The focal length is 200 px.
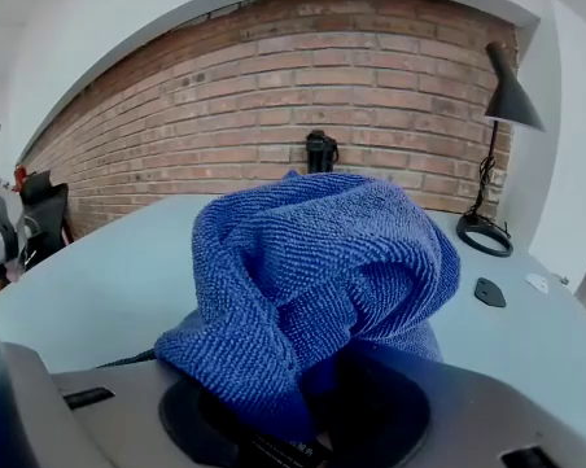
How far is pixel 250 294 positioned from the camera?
61 mm

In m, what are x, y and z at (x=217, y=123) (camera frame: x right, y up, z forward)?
(-0.274, 0.394, 0.628)

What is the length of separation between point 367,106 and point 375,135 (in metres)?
0.087

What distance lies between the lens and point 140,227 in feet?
1.596

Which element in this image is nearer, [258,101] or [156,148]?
[258,101]

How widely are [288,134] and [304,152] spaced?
3.02 inches

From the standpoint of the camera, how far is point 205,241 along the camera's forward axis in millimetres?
71

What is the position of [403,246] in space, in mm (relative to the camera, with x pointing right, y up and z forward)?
(39, -5, 63)

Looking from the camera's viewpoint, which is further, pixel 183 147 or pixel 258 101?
pixel 183 147

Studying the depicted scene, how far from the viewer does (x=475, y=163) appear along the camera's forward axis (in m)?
0.452

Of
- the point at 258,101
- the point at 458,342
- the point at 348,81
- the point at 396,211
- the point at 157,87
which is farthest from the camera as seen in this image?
the point at 157,87

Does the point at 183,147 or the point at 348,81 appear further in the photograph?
the point at 183,147

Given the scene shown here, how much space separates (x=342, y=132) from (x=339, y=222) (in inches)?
22.62

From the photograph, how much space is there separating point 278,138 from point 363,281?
0.628 metres

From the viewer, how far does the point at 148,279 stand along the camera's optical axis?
288 mm

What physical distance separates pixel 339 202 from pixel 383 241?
2.2 cm

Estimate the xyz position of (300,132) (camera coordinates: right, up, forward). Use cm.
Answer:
(2.0, 31.6, 57.2)

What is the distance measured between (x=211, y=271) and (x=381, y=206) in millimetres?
67

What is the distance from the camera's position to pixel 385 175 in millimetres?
556

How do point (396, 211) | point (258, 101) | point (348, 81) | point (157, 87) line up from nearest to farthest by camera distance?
point (396, 211) → point (348, 81) → point (258, 101) → point (157, 87)

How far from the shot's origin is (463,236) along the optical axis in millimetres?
368

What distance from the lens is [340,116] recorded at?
519mm

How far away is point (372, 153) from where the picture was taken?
541mm
